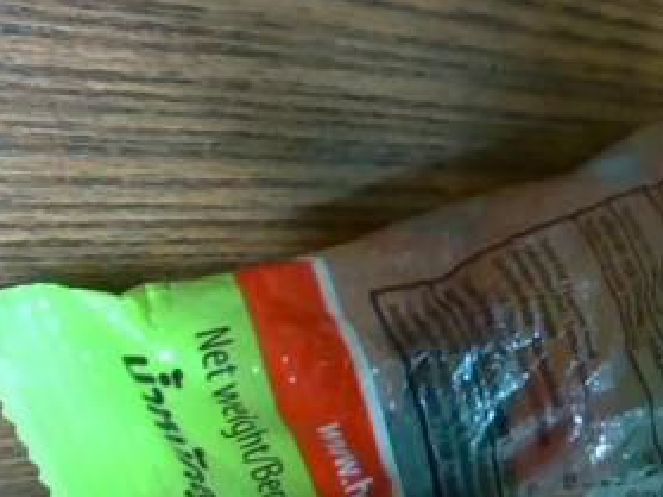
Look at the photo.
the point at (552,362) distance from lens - 87 millimetres
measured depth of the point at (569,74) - 102 millimetres
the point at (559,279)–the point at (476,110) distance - 25 millimetres
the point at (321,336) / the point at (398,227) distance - 19 millimetres
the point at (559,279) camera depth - 88 millimetres
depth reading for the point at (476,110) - 99 millimetres
